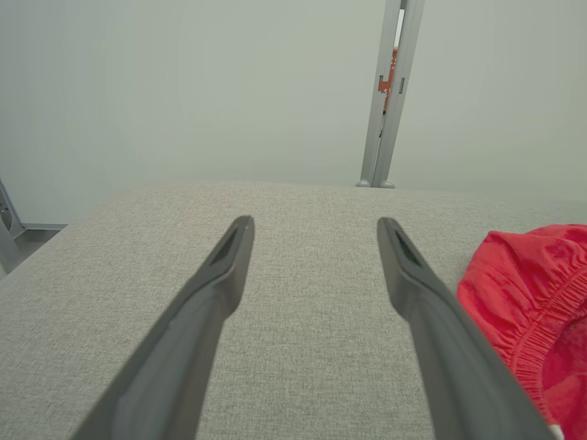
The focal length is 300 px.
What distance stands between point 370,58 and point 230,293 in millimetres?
695

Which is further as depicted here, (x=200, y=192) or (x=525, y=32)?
(x=525, y=32)

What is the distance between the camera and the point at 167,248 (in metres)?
0.319

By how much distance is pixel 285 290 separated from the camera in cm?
26.7

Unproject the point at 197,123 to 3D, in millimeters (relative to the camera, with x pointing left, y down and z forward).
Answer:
(229, -234, 719)

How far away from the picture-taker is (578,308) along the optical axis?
0.682ft

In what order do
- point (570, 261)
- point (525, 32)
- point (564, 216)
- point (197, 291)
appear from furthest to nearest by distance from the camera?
point (525, 32) → point (564, 216) → point (570, 261) → point (197, 291)

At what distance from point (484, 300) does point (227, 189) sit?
343 mm

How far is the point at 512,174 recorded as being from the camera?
76.5 cm

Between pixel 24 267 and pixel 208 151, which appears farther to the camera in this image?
pixel 208 151

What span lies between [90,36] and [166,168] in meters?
0.320

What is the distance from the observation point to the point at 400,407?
0.189 metres

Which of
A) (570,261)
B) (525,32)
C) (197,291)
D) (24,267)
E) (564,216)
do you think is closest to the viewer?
(197,291)

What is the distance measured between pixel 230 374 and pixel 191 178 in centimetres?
66.5

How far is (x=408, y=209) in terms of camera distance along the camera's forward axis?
39.5 centimetres

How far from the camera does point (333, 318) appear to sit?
0.794 ft

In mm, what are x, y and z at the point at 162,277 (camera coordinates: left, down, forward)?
(120, 53, 281)

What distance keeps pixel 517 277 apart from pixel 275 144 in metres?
0.609

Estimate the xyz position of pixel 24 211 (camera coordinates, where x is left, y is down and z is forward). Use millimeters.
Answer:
(762, -25, 847)

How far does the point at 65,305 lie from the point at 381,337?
0.864 feet

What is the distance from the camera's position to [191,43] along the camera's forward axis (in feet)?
2.066

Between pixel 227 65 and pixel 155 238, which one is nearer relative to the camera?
pixel 155 238

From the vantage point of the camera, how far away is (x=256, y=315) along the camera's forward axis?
24.5 centimetres
